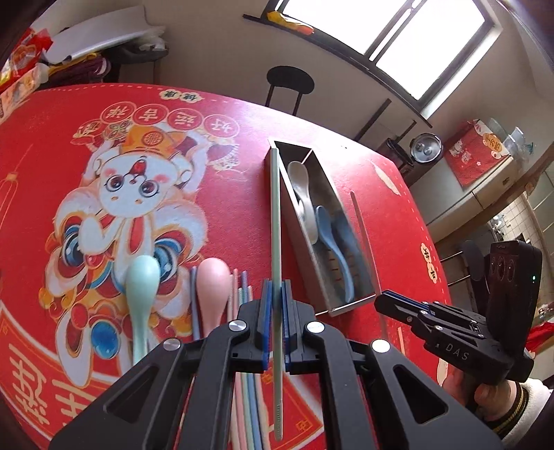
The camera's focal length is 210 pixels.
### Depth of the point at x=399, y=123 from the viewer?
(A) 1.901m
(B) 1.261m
B

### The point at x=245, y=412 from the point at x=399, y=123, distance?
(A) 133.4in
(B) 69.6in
B

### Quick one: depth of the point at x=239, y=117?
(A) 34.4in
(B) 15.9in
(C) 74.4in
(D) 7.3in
B

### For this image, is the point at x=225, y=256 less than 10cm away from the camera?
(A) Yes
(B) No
B

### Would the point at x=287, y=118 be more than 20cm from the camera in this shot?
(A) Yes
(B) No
A

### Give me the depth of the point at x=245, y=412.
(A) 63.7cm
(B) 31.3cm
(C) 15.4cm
C

